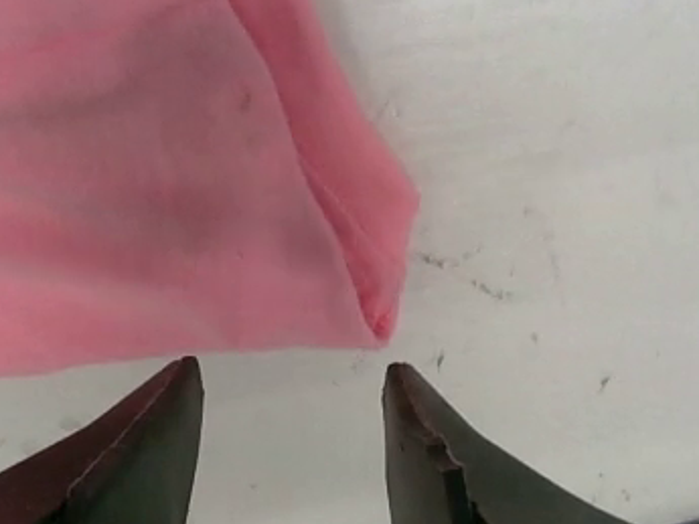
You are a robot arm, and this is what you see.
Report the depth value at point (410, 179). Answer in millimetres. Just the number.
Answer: 169
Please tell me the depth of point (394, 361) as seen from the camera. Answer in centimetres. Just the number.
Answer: 20.2
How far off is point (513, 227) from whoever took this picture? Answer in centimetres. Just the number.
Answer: 18.0
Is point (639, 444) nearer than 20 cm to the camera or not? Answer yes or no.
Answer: no
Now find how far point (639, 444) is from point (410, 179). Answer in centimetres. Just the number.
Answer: 12.5
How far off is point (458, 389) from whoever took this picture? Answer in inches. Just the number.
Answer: 8.4
